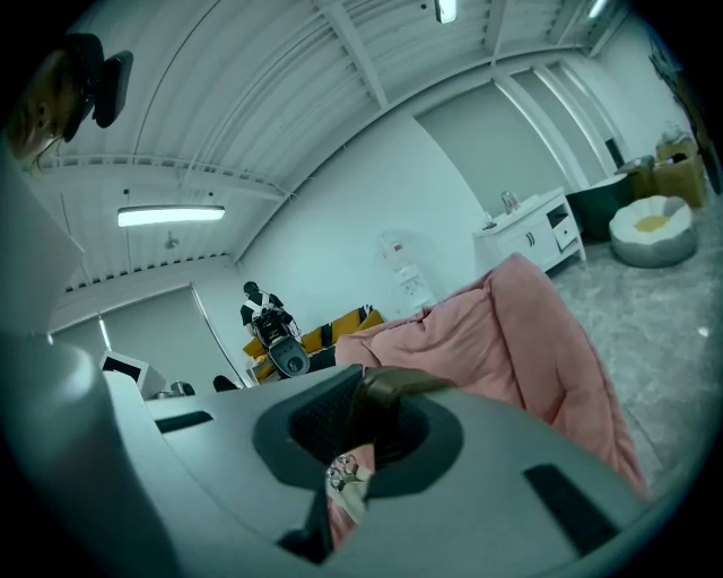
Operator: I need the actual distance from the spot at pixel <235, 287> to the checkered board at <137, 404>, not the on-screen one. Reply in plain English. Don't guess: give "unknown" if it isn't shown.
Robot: unknown
Operator: What's the camera's distance to the spot at pixel <255, 261>? Reply in plain English.
Robot: That's 293 centimetres.
Operator: Find any seat. Give the pixel, then the depth in cm. Don't guess: give "unknown" if it isn't shown.
Robot: <507, 327>, 32 centimetres
Operator: Distance of the spot at pixel <280, 176> from the lens? Reply in plain English.
Robot: 205 centimetres, roughly.
